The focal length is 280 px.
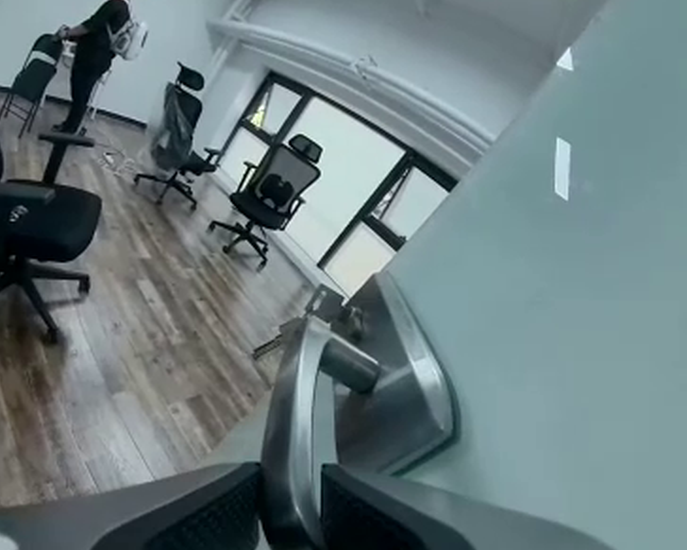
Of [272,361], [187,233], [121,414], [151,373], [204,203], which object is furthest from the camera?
[204,203]

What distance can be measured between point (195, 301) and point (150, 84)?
122.92 inches

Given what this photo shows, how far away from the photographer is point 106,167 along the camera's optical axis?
6.250 ft

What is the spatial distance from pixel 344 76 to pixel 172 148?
5.567 feet

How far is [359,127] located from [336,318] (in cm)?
311.1

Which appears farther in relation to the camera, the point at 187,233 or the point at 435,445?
the point at 187,233

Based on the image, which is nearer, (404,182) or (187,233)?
(187,233)

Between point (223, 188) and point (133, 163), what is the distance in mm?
1110

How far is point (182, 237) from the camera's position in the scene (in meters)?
1.920

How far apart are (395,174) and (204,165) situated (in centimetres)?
171.5

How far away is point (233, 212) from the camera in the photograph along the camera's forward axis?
2.849 meters

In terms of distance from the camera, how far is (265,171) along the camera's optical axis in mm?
2385

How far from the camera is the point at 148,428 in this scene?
82.4 cm

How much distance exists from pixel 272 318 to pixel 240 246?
2.798 ft

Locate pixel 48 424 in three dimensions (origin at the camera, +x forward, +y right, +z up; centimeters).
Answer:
(55.7, -98.6, -47.4)

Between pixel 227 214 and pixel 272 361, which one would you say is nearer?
pixel 272 361

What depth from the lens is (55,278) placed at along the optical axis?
0.881 meters

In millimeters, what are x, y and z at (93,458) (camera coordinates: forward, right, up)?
(600, -830, -599)

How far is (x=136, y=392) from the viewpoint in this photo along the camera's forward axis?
897 mm

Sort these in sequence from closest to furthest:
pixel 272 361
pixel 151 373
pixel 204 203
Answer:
pixel 151 373, pixel 272 361, pixel 204 203

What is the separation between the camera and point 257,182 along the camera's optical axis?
2393mm

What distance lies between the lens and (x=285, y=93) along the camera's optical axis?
3.241m

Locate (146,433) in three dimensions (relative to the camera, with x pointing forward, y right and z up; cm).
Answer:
(80.3, -73.7, -59.0)
